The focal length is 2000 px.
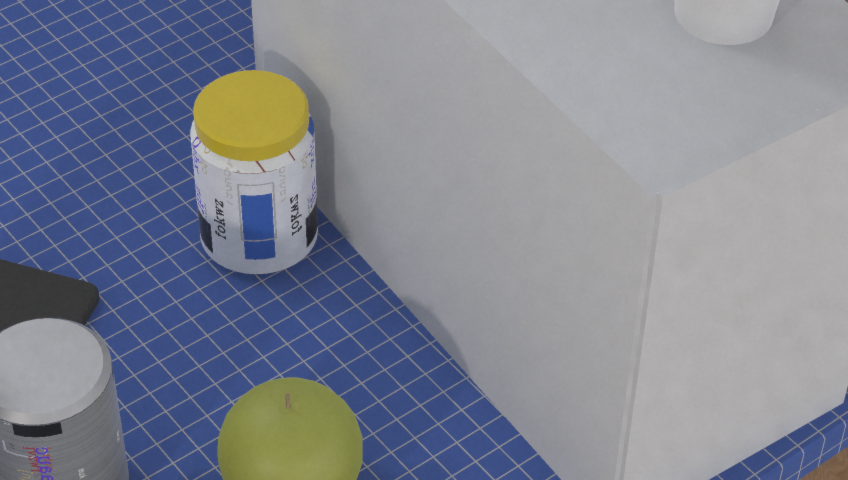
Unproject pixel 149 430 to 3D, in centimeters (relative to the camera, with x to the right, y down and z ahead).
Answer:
(-16.0, 11.1, 116.4)

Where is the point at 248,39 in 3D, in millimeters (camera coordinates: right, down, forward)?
(-124, -141, 1409)

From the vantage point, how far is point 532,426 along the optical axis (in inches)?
45.16

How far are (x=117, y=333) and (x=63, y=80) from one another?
9.43 inches

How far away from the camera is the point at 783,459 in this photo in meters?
1.155

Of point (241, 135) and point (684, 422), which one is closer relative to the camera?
point (684, 422)

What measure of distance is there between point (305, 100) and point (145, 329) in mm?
171

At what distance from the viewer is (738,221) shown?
98.3cm

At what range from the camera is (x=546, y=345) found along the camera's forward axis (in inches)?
42.86

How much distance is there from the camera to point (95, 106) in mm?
1358

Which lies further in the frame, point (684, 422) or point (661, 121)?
point (684, 422)

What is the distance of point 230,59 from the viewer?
1394 millimetres

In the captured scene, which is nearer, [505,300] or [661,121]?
[661,121]

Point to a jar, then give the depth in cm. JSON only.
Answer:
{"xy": [255, 172], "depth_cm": 118.1}

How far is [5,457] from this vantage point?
1.058 m

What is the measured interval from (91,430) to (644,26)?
357mm

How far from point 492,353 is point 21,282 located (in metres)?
0.301

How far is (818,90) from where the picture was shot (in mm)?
983
